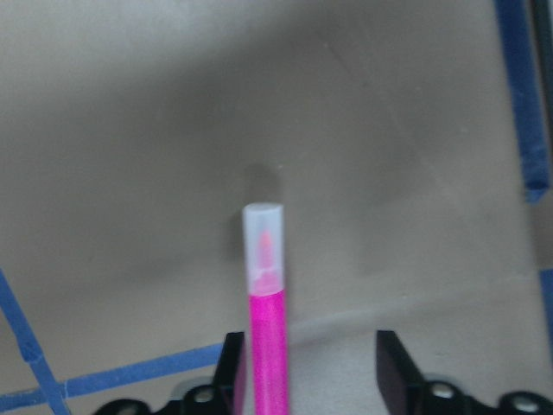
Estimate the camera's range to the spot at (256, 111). 6.3 in
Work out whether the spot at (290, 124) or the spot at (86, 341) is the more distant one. the spot at (86, 341)
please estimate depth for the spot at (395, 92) 6.0 in
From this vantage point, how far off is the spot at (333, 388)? 7.3 in
